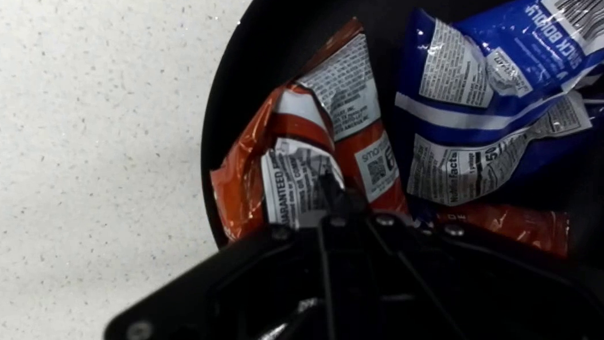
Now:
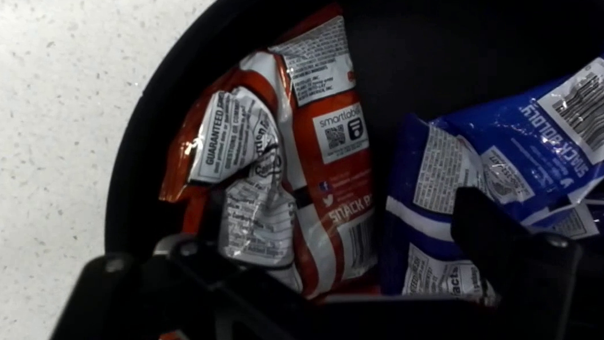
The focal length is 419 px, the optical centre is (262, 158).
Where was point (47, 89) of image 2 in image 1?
[139, 21]
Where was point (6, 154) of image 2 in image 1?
[102, 79]
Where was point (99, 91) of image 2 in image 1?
[183, 23]
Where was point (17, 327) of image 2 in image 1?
[107, 229]
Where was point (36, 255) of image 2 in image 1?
[125, 169]
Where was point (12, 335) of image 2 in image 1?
[103, 237]
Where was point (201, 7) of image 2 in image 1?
out of view
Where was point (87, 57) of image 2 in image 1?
out of view
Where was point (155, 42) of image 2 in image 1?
out of view
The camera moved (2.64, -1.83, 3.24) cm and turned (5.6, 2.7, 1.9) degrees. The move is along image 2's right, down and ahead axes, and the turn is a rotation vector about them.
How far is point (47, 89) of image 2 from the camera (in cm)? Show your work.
Match in image 1: (139, 21)
Lens distortion: small
Without the rotation = (139, 21) rotated by (-5.6, -2.7, -1.9) degrees = (117, 68)
Disparity in x = 117 - 47 = 70 px
Pixels from centre = 117 - 262 = -145 px
Depth = (focal length · move right - pixels from centre · move ahead) / disparity = (419 · 2.64 - (-145) · 3.24) / 70 = (1106.16 - (-469.8)) / 70 = 1575.96 / 70 = 22.5 cm
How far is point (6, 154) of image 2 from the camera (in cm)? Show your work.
Match in image 1: (102, 79)
Lens distortion: small
Without the rotation = (102, 79) rotated by (-5.6, -2.7, -1.9) degrees = (79, 125)
Disparity in x = 79 - 6 = 73 px
Pixels from centre = 79 - 262 = -183 px
Depth = (focal length · move right - pixels from centre · move ahead) / disparity = (419 · 2.64 - (-183) · 3.24) / 73 = (1106.16 - (-592.92)) / 73 = 1699.08 / 73 = 23.3 cm
